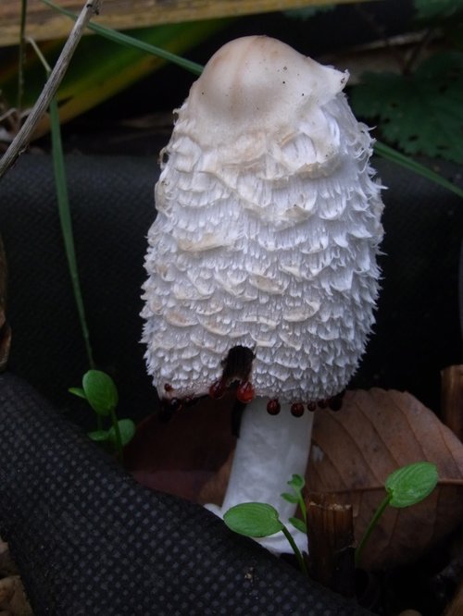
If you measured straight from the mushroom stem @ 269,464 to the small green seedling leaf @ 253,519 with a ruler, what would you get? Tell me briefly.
About 6.9 cm.

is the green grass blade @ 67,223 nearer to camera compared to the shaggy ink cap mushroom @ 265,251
no

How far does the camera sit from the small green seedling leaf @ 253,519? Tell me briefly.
About 26.2 cm from the camera.

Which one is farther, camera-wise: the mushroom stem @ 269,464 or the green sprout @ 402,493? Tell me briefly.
That would be the mushroom stem.

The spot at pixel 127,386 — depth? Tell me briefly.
Its depth is about 40.1 cm.

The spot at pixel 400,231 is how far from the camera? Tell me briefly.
About 39.8 cm from the camera.

